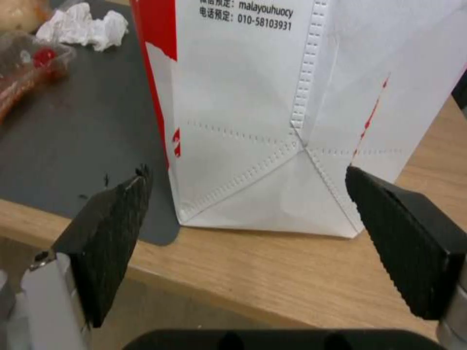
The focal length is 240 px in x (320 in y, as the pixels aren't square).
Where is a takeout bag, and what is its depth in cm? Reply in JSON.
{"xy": [278, 93], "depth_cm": 16.8}
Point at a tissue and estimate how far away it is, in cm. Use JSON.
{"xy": [73, 26], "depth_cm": 40.9}
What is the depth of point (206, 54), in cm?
16.1
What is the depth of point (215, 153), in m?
0.199
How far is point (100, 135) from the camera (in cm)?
31.7
